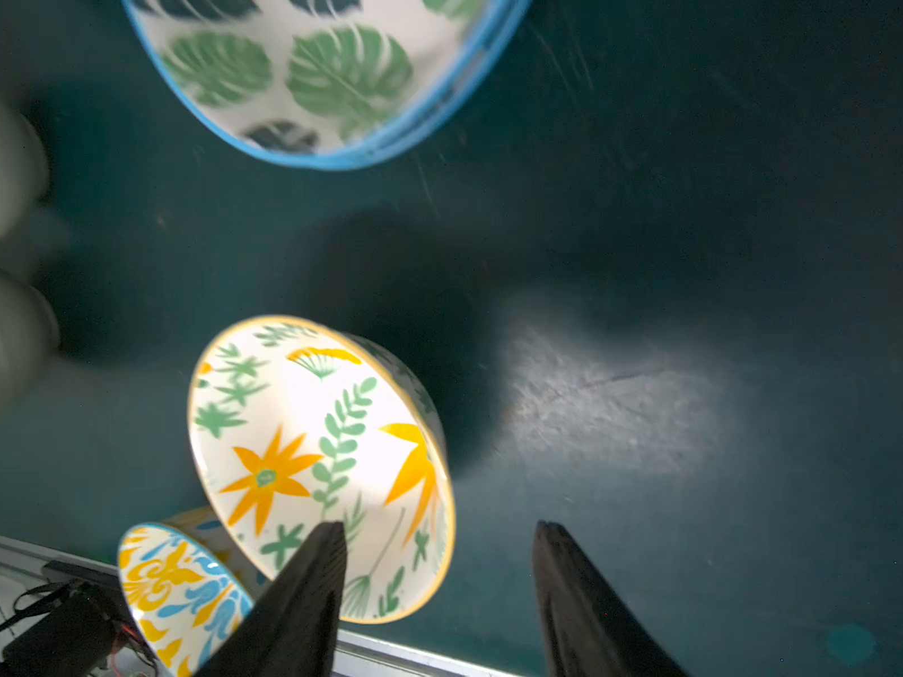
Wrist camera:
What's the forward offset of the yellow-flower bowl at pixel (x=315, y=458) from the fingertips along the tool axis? about 3.2 in
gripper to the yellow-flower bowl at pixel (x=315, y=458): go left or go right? left
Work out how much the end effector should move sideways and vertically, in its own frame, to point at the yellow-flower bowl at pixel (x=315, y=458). 2.1 in to the left and 1.9 in down
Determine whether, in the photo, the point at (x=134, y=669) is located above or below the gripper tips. below
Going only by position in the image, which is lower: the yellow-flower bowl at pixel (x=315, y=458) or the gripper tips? the gripper tips
